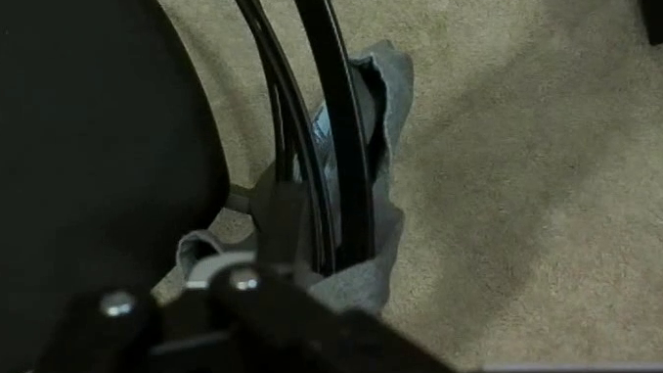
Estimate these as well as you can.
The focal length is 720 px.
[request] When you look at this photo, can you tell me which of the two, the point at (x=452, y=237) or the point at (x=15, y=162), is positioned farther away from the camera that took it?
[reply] point at (x=452, y=237)
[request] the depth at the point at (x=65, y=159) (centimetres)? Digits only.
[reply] 72.4
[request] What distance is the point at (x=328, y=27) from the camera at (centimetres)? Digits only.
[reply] 33.8
